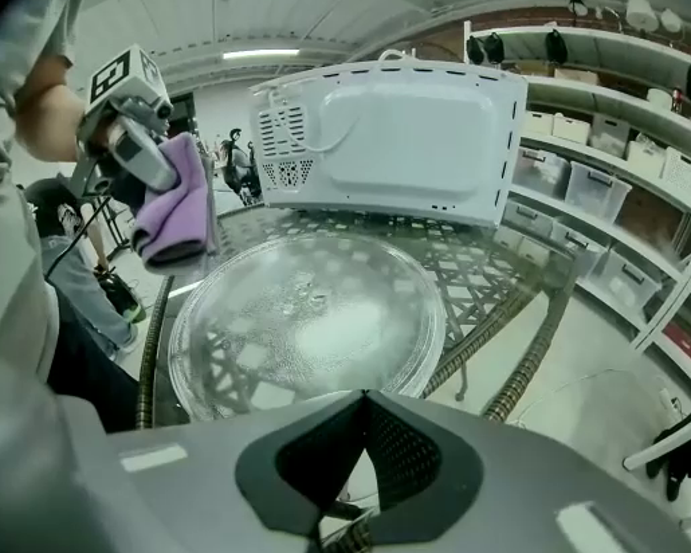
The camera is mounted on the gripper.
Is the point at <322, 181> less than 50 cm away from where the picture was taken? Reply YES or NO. YES
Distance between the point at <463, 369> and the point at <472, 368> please I'd say 0.8 cm.
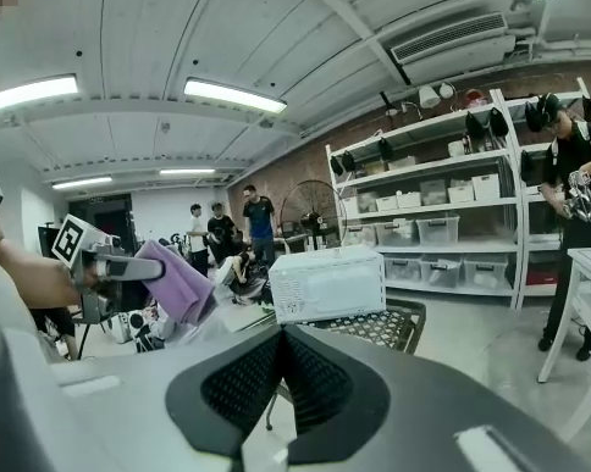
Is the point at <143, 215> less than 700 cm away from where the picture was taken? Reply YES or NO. YES
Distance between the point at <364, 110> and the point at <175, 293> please I'd say 313.6 cm.
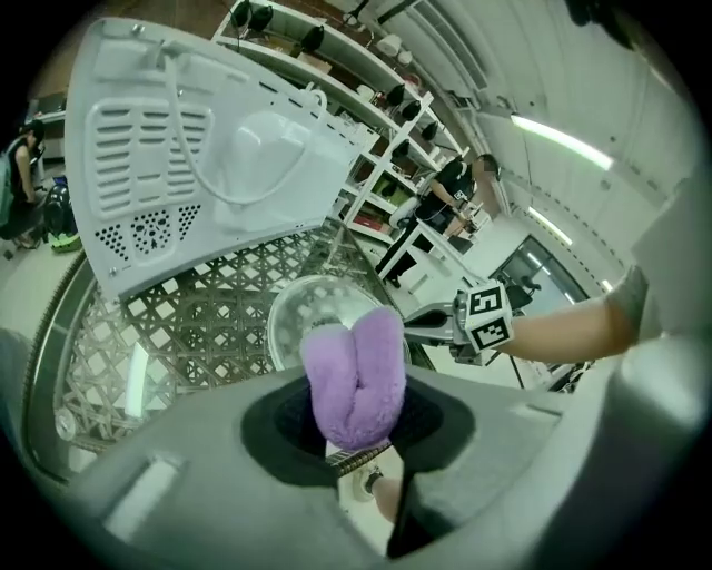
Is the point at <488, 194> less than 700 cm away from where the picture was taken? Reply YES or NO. YES
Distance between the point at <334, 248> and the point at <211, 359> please I'd say 39.1 cm.
